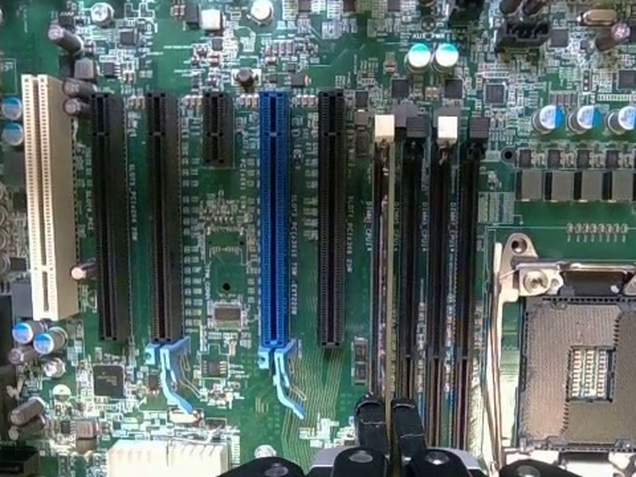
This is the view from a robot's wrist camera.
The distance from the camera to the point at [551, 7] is seven inches.
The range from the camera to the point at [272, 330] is seven inches.
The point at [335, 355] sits eight inches from the camera.
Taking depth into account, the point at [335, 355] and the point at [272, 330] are one inch apart.
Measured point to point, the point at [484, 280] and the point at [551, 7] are four inches apart.
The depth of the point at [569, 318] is seven inches.
